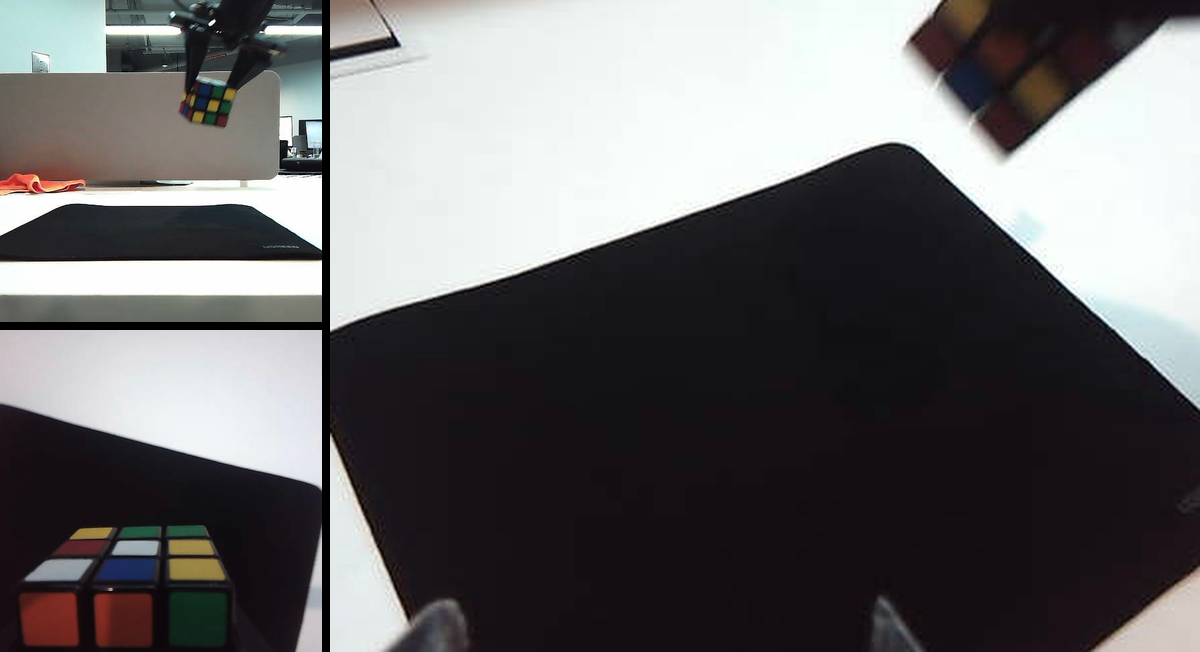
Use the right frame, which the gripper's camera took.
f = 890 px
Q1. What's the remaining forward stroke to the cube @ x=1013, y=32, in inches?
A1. Depth-wise, along the approach, the cube @ x=1013, y=32 lies in front of the fingers by 10.0 in.

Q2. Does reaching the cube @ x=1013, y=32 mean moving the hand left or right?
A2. With respect to the fingers, the cube @ x=1013, y=32 is located on the right.

